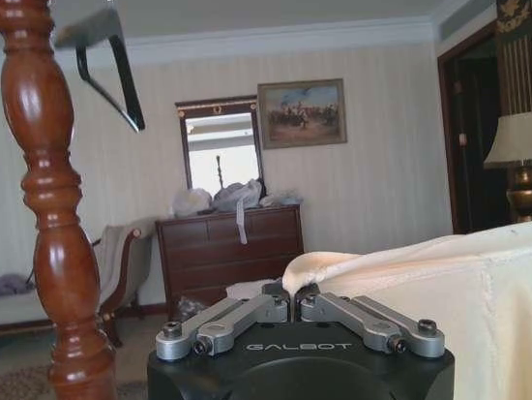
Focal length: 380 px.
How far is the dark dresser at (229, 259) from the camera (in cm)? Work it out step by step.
True size ≈ 114.4 cm
Endpoints: (163, 269), (303, 249)
Apparent size = √((303 − 163)² + (269 − 249)²) = 141 px
Depth = focal length × true size ÷ apparent size = 380 × 114.4 ÷ 141 = 308.3 cm
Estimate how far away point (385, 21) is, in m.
3.634
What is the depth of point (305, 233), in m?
3.651
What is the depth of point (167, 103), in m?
3.511
